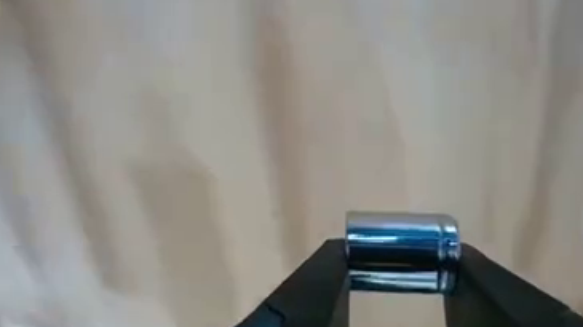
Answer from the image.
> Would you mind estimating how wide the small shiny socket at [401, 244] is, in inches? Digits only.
0.8
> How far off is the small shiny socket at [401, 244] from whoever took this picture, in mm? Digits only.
94
